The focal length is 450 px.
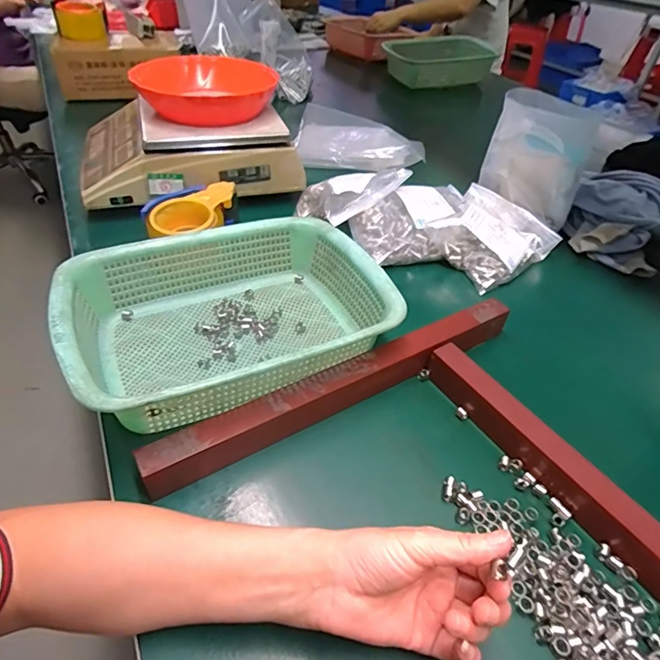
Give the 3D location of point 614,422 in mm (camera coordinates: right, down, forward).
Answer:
(328, 107, 515)

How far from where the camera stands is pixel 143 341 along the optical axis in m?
0.46

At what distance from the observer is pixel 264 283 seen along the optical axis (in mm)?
549

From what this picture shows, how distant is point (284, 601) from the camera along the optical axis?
257 mm

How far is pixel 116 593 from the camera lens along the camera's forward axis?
0.864ft

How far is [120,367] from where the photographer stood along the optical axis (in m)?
0.43

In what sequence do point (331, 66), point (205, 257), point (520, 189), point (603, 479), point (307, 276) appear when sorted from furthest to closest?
1. point (331, 66)
2. point (520, 189)
3. point (307, 276)
4. point (205, 257)
5. point (603, 479)

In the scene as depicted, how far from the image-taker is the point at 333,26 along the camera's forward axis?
4.692 feet

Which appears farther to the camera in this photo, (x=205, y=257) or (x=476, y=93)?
(x=476, y=93)

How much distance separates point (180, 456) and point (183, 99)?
1.678ft

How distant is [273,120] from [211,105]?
104mm

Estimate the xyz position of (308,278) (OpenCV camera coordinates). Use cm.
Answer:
(-2.7, -6.4, 55.6)

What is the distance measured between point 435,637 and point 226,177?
1.993 ft

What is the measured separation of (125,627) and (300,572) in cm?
11.5

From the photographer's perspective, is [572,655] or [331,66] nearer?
[572,655]

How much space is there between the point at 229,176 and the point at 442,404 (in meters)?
0.46

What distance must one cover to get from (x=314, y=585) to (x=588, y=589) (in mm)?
203

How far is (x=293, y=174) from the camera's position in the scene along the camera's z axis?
27.53 inches

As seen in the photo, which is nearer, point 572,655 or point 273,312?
point 572,655

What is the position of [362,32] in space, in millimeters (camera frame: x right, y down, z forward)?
(102, -947, 1423)

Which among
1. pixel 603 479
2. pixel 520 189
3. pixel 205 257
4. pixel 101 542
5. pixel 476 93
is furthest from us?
pixel 476 93

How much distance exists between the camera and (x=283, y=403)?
1.251ft

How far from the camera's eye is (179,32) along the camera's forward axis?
141.3cm
